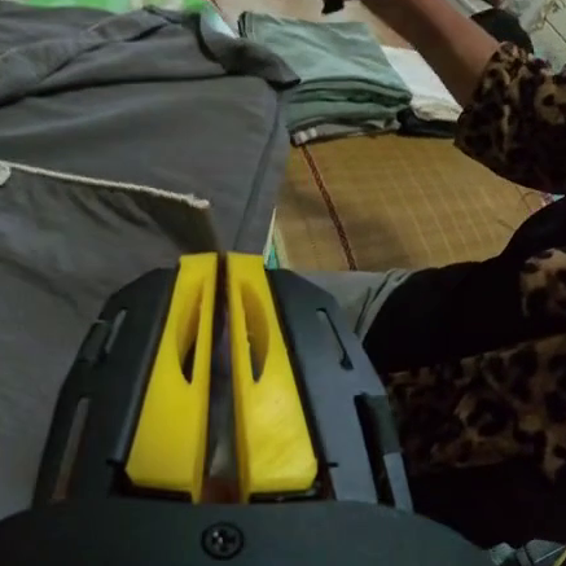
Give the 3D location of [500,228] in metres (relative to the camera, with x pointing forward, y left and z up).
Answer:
(1.067, -0.701, 0.160)

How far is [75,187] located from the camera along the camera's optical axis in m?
0.223

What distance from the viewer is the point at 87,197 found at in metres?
0.223

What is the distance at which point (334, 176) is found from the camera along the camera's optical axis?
934 millimetres

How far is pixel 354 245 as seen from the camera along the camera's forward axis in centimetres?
87.9

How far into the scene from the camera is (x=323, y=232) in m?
0.867

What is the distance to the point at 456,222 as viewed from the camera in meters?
1.010

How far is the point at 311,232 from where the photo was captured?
0.857 metres

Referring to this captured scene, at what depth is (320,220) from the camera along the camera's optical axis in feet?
2.874

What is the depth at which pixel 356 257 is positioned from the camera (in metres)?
0.870
